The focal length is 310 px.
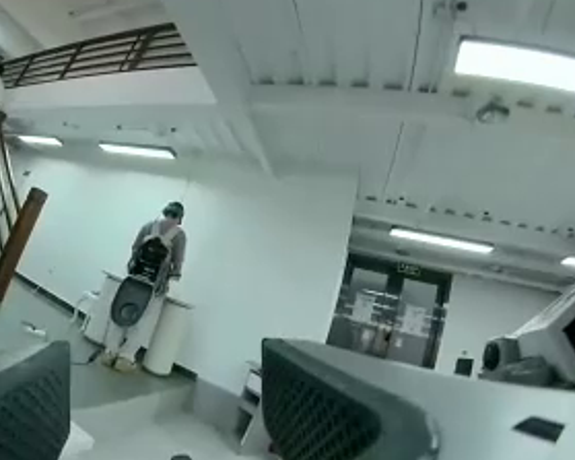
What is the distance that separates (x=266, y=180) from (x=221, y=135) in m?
0.740

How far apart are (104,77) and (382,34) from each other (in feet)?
9.385

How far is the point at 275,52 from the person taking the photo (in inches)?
82.13

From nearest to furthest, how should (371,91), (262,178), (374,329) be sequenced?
(371,91), (262,178), (374,329)

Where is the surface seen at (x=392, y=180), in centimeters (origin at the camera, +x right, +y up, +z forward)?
(117.3, 52.3, 357.2)

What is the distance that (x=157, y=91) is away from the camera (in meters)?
2.589

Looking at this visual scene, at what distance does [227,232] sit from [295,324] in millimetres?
1227

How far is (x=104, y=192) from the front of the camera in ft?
12.619

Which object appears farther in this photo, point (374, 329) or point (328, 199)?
point (374, 329)

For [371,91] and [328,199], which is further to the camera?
[328,199]

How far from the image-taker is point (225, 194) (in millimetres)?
3625

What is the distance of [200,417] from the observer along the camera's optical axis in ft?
9.131

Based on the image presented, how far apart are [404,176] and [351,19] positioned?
78.72 inches

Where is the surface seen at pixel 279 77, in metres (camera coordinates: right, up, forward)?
(-0.010, 1.193, 2.338)

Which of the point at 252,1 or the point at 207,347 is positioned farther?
the point at 207,347

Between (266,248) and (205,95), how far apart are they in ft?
5.570

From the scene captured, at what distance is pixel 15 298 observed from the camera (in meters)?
2.584

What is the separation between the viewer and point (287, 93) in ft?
7.759

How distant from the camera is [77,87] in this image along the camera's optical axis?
9.348ft

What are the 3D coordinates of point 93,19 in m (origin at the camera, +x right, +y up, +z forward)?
(-4.300, 5.168, 5.424)

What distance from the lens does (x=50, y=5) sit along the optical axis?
182.08 inches

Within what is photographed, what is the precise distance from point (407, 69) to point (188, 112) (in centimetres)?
182.5

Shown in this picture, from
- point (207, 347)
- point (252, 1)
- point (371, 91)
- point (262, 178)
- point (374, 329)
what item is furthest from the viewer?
point (374, 329)
